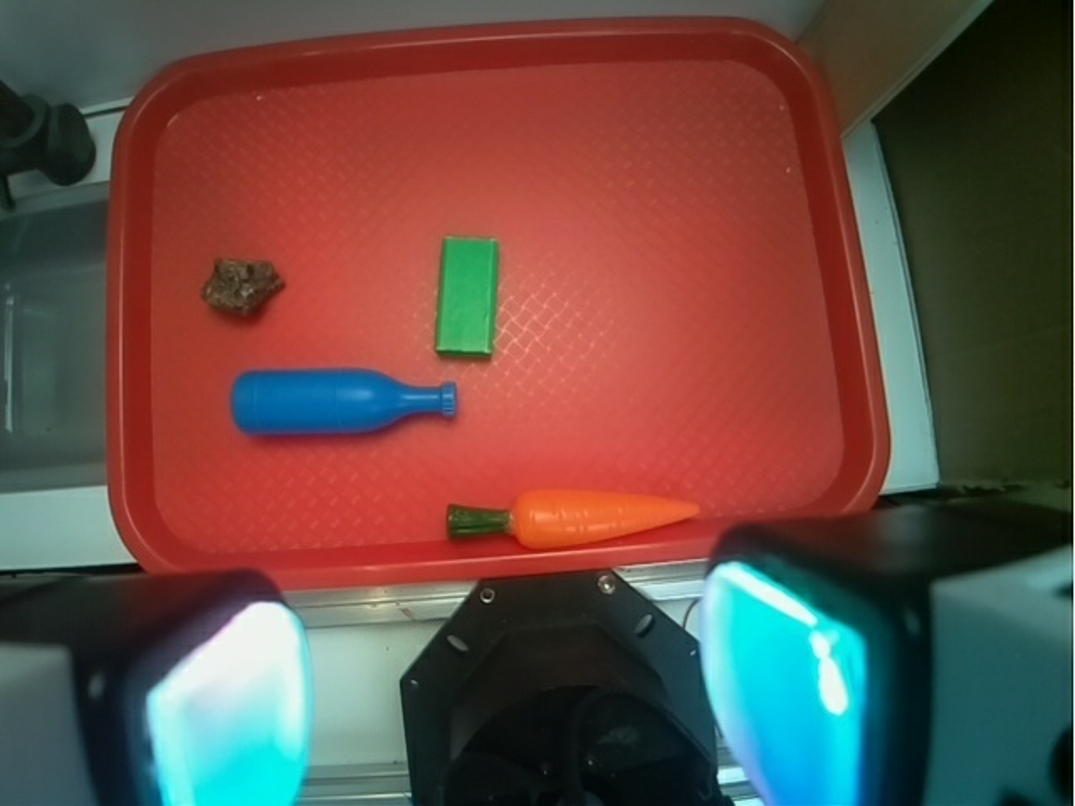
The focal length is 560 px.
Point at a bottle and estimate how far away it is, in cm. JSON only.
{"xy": [336, 405], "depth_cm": 26.5}
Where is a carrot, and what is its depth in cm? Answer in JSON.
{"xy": [580, 514], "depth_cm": 26.6}
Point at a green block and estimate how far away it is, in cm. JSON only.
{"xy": [469, 294], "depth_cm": 27.8}
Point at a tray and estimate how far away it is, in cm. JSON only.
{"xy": [723, 204], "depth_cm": 29.7}
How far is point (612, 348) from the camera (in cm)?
28.9
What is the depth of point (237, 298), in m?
0.267
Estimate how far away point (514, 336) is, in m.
0.289
